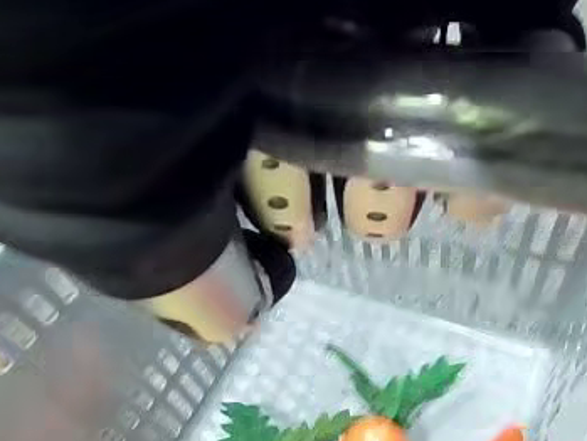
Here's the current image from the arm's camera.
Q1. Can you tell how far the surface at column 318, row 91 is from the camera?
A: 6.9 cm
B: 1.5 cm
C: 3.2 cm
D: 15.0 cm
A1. A

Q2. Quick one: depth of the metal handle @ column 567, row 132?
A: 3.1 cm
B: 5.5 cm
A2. B

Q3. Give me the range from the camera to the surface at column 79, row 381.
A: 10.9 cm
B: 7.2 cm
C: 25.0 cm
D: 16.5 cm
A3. C

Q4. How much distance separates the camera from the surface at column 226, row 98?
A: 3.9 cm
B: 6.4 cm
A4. B

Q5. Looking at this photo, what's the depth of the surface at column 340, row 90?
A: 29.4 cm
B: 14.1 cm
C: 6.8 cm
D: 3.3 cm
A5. C

